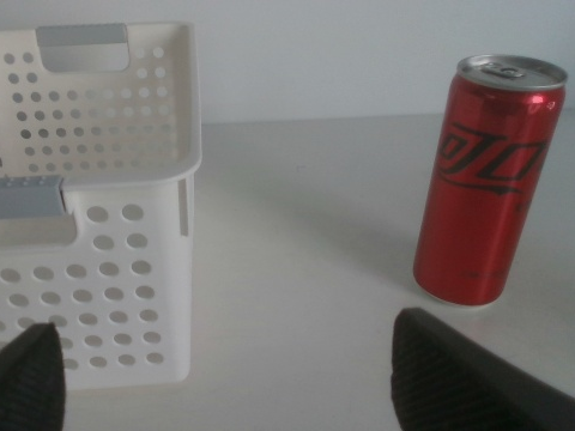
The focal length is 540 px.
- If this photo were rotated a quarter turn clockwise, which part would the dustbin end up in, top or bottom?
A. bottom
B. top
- B
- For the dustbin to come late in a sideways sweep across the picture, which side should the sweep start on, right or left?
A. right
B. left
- A
